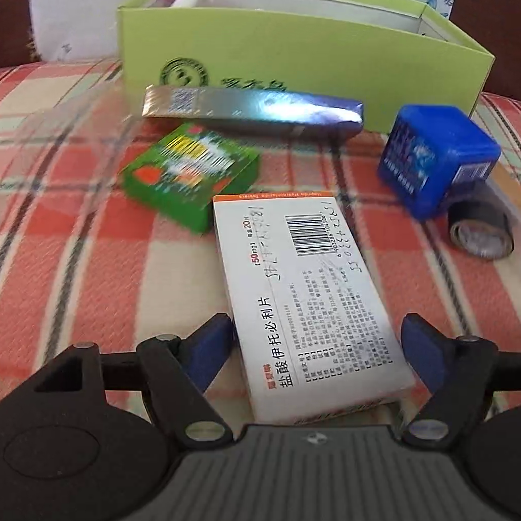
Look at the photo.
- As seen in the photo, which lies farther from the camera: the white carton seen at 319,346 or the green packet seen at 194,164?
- The farther one is the green packet.
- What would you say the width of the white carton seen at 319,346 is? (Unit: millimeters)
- Maybe 60 mm.
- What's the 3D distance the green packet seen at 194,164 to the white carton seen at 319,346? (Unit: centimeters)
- Looks like 12.4 cm.
